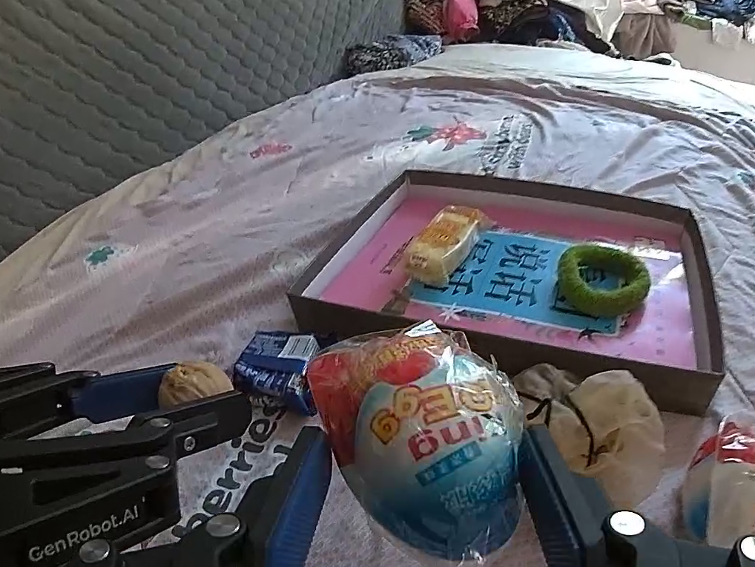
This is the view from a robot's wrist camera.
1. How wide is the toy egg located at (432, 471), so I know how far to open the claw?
4.0 centimetres
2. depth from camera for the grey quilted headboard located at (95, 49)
53.2 centimetres
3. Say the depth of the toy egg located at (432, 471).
10.0 centimetres
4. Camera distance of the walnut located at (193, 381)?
15.9 centimetres
